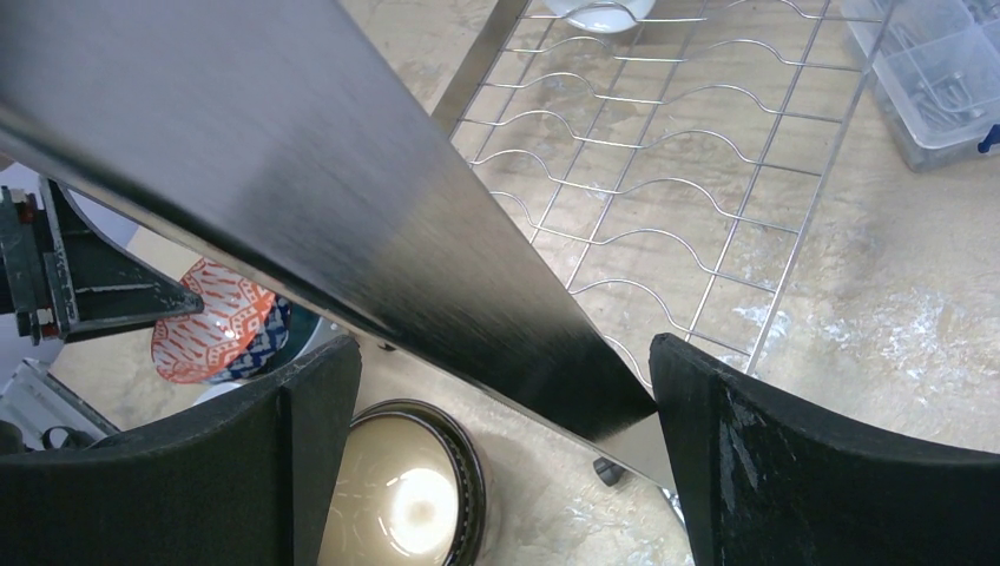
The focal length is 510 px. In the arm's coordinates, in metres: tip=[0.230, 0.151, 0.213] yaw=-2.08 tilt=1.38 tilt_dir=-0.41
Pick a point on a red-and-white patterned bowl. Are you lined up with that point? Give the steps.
Red-and-white patterned bowl: at (199, 341)
Spot straight below the gripper: (652, 449)
Gap right in the picture ~ -0.316 m
Gap up in the picture ~ 0.088 m
Picture right, in the arm's axes = (cos(yaw), sin(yaw)) = (cos(-2.08), sin(-2.08)) = (-0.487, -0.873)
Picture up, in the arm's axes = (-sin(yaw), cos(yaw)) = (0.873, -0.487)
Move = gap right * picture right + gap up * picture up = -0.316 * (-0.487, -0.873) + 0.088 * (0.873, -0.487) = (0.231, 0.233) m
Target = tip + move = (0.230, 0.151) + (0.231, 0.233) = (0.461, 0.384) m
Distance to move = sqrt(0.231**2 + 0.233**2) = 0.328 m
Lined up (within 0.02 m)? 0.328 >= 0.02, so no
